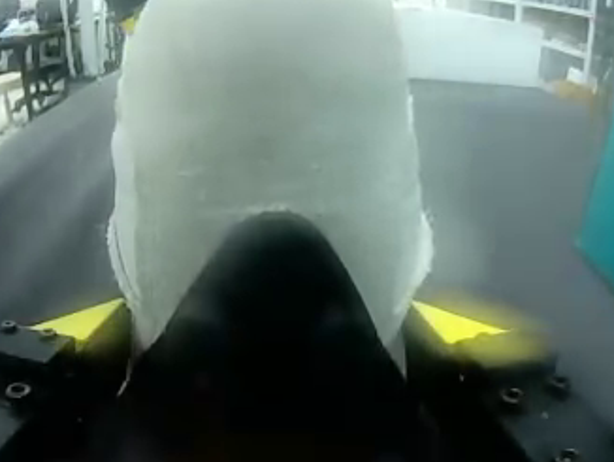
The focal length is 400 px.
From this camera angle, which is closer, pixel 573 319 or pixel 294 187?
pixel 294 187

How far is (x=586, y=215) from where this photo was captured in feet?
0.565

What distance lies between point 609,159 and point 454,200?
0.096 meters

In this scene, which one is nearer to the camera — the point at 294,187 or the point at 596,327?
the point at 294,187

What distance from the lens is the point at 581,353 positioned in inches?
4.87

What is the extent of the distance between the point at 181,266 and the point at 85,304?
0.289 ft

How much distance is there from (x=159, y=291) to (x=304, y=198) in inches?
1.45

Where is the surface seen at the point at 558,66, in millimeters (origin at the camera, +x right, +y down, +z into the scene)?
(2541, -1477, 3111)

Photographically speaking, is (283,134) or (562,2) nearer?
(283,134)

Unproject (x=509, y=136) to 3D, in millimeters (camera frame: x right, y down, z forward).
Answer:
(188, -79, 325)

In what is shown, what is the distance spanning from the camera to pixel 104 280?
5.93 inches

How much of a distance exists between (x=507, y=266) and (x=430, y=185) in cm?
8.4

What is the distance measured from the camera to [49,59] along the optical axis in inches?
95.97

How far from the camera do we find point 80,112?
13.58 inches

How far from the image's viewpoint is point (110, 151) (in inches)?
10.31

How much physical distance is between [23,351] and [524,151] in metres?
0.346

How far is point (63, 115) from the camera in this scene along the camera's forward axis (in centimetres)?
33.5

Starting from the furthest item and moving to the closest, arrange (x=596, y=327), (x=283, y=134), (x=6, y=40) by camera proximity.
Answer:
(x=6, y=40), (x=596, y=327), (x=283, y=134)

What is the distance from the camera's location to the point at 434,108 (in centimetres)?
38.4

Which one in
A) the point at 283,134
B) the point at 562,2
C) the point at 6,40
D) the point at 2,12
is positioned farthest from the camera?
the point at 2,12

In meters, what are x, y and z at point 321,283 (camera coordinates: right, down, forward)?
(0.003, 0.010, 0.074)

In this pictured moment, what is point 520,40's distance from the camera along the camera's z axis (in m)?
0.501

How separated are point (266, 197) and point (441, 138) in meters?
0.273
